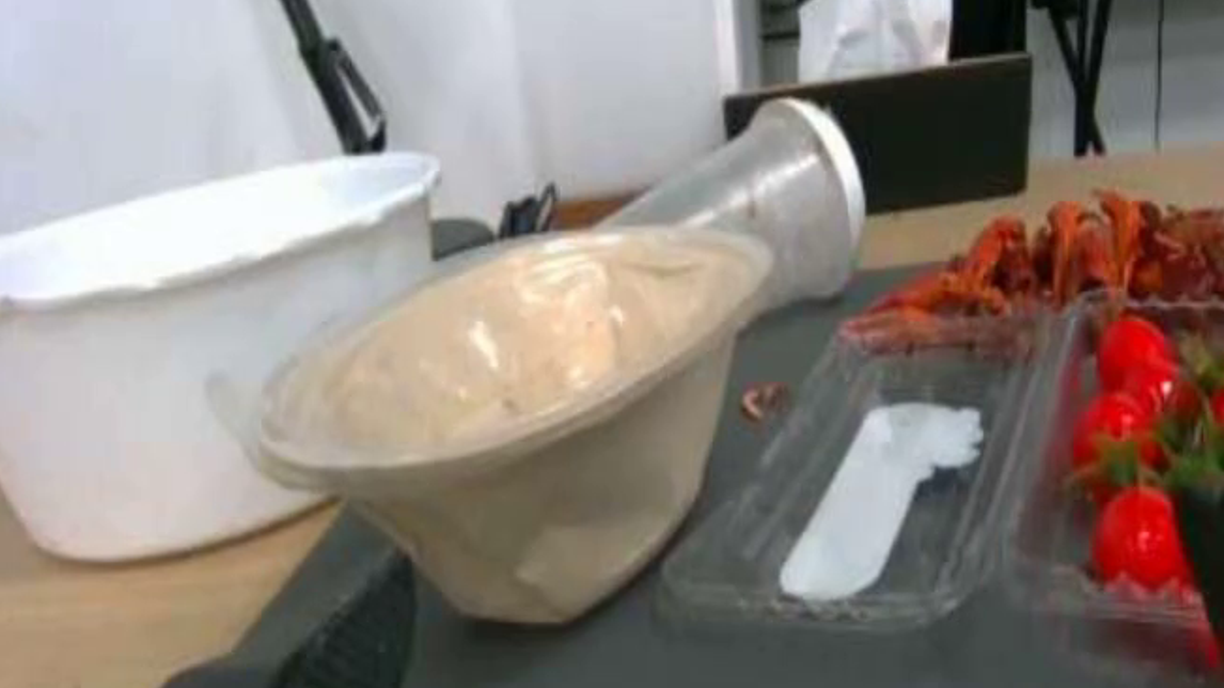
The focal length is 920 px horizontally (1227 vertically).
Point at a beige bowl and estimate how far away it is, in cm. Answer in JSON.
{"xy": [465, 459], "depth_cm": 22.7}
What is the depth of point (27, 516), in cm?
38.6
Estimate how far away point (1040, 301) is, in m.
0.399
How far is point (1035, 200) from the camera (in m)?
0.686
